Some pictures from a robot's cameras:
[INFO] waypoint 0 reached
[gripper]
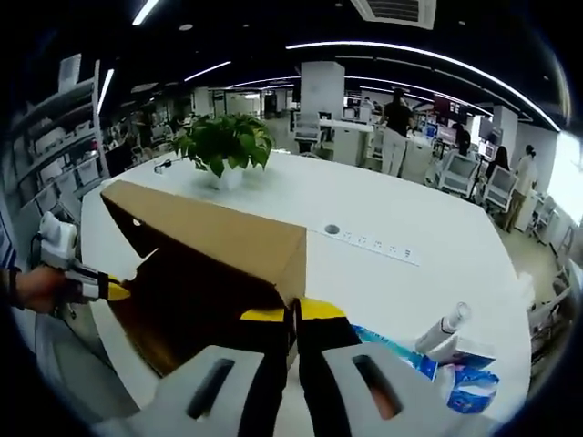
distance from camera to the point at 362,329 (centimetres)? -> 23.2 centimeters
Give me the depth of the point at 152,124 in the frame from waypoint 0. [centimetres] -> 414.9 centimeters
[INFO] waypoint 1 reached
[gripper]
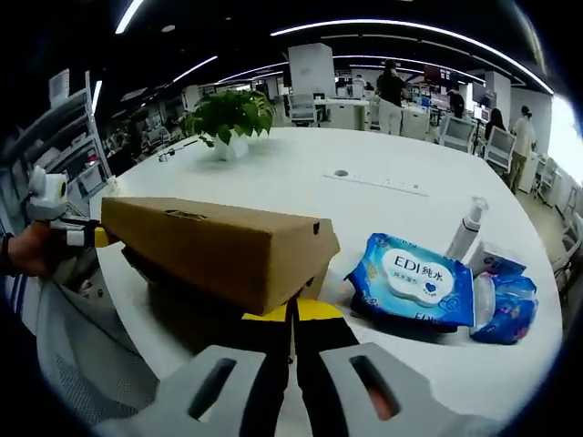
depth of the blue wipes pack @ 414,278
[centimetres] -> 19.2 centimeters
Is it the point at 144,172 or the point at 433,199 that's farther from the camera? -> The point at 144,172
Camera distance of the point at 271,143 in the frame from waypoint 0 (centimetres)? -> 74.2 centimeters
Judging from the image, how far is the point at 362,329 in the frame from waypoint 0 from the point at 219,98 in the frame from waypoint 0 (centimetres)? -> 676.5 centimeters
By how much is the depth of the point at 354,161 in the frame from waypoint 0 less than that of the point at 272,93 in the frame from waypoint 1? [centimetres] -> 210.8 centimeters
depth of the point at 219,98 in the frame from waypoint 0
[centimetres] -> 510.7 centimeters
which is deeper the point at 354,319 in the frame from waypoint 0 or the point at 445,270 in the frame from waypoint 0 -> The point at 445,270 in the frame from waypoint 0
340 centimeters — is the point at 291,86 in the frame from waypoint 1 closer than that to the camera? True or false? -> False
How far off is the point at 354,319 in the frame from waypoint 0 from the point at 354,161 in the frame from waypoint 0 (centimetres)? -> 295.6 centimeters
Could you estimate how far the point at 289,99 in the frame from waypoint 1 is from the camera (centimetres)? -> 295.6 centimeters
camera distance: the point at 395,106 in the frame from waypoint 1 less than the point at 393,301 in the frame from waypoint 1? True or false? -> False
